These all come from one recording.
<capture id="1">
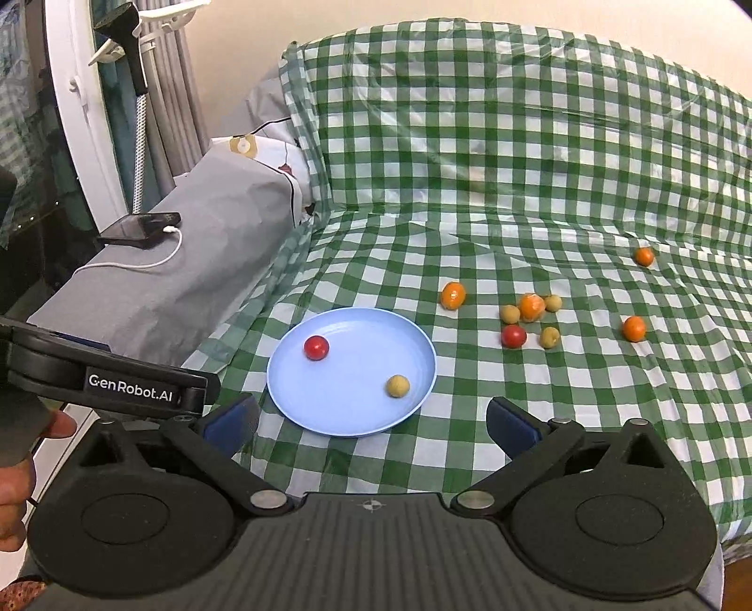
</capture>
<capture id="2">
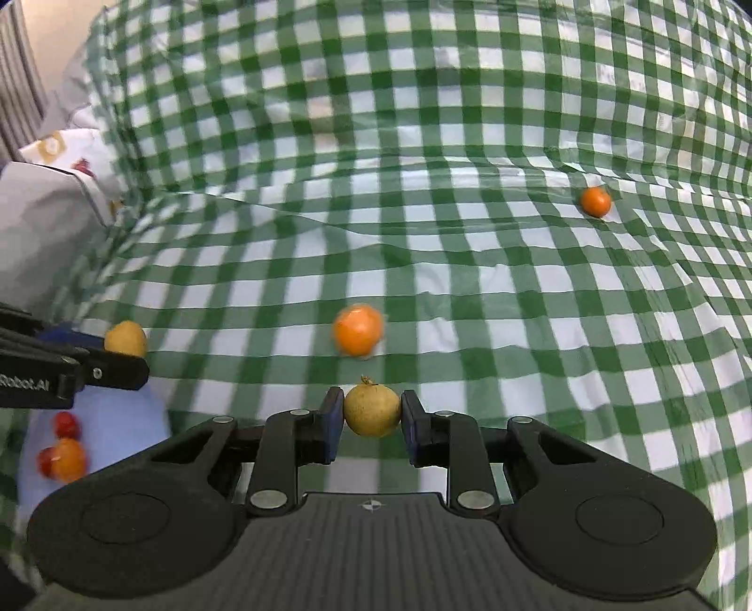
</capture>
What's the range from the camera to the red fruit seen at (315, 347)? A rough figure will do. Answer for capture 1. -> Around 43 centimetres.
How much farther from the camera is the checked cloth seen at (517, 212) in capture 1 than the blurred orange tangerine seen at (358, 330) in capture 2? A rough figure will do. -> 43 centimetres.
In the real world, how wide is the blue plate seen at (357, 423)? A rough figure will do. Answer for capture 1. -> Around 20 centimetres.
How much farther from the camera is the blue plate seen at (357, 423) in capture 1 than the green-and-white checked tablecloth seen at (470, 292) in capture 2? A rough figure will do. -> 6 centimetres.
